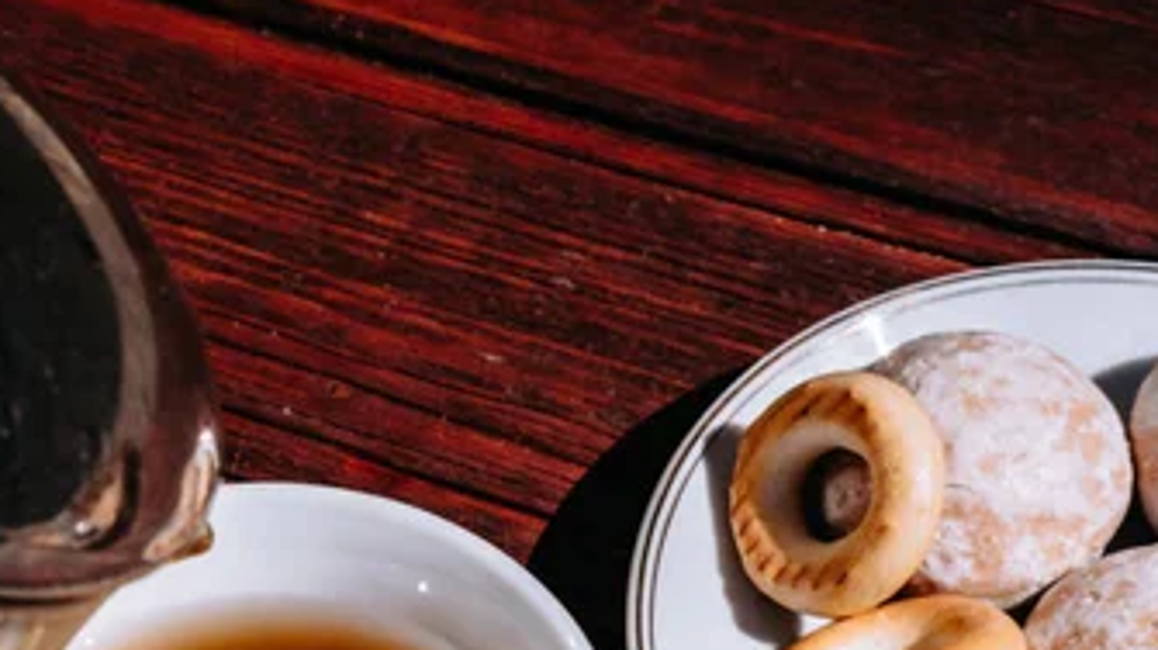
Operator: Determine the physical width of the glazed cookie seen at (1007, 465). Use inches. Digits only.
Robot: 1.6
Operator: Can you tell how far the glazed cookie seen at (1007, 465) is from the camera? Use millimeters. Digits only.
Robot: 486
